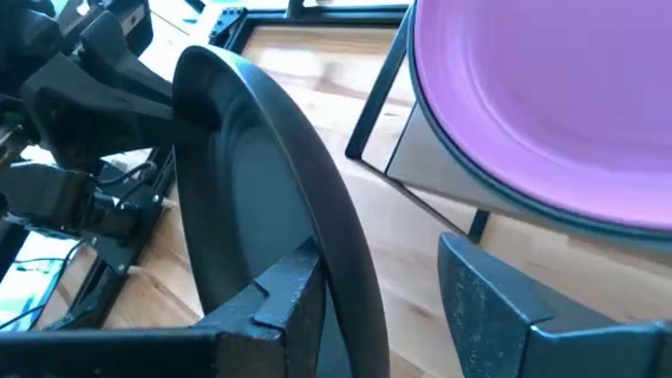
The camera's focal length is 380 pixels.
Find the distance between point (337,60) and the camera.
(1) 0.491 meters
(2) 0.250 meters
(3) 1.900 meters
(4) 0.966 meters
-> (1) 0.491 meters
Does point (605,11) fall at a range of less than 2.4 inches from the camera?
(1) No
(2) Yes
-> (1) No
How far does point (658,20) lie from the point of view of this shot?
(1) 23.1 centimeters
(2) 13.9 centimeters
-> (2) 13.9 centimeters
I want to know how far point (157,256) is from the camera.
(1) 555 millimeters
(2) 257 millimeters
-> (1) 555 millimeters
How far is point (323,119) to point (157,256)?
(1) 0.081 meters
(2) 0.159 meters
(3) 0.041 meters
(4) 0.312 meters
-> (4) 0.312 meters
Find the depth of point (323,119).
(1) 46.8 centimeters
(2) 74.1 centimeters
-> (1) 46.8 centimeters
